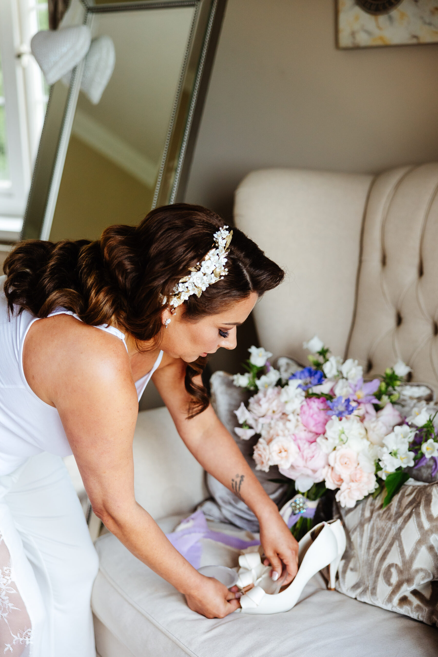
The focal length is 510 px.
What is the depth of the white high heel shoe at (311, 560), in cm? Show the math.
Edge pixels: (243, 612), (339, 519)
Actual size parallel to the image plane ≈ 30.8 cm
Apparent size = sqrt((339 - 243)^2 + (612 - 519)^2) = 134 px
Depth = focal length * actual size / apparent size = 510 * 30.8 / 134 = 117.2 cm
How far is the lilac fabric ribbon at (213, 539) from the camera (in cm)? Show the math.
Edge pixels: (181, 520), (256, 551)
Actual size parallel to the image plane ≈ 22.4 cm
Apparent size = sqrt((256 - 181)^2 + (551 - 520)^2) = 81 px
Depth = focal length * actual size / apparent size = 510 * 22.4 / 81 = 141.0 cm
